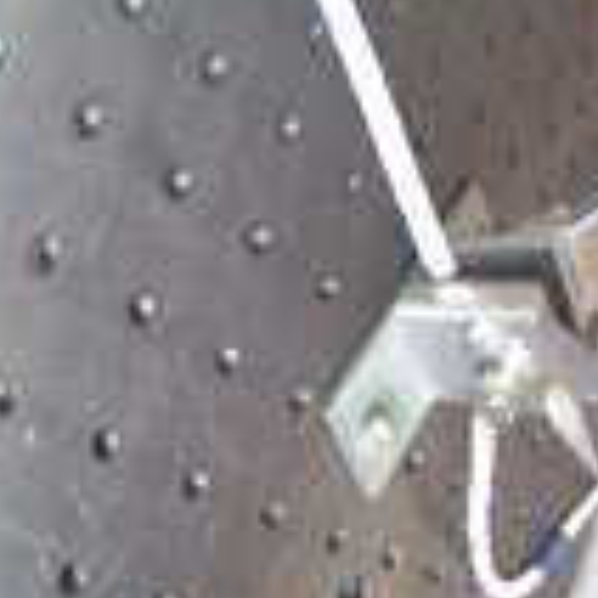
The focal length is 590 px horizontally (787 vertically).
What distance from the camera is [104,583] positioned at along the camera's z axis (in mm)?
124

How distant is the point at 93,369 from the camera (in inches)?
4.88

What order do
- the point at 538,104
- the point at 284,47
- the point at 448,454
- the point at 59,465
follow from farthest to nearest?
the point at 538,104 > the point at 448,454 > the point at 284,47 > the point at 59,465

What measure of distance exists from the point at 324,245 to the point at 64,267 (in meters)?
0.072

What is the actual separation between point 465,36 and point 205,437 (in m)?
0.143

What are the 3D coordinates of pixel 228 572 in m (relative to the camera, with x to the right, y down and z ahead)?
(-0.018, 0.052, 0.144)

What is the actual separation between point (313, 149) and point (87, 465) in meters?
0.086

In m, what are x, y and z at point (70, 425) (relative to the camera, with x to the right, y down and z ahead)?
(-0.049, 0.021, 0.121)

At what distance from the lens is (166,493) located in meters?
0.134

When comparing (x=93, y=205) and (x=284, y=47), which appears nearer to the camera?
(x=93, y=205)

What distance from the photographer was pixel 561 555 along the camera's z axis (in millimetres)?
250

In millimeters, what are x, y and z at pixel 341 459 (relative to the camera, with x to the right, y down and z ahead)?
(12, 35, 167)

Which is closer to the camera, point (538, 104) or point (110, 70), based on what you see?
point (110, 70)

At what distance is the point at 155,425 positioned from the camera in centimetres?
13.3

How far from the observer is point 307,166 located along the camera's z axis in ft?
0.524

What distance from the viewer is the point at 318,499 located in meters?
0.162

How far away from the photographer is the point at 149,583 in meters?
0.131

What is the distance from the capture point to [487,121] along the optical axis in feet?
0.693

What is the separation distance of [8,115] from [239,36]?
0.061m

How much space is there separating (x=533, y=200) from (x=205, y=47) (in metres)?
0.150

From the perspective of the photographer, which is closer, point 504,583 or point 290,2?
point 290,2

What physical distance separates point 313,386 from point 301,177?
43 millimetres

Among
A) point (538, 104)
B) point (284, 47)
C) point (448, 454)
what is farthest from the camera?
point (538, 104)
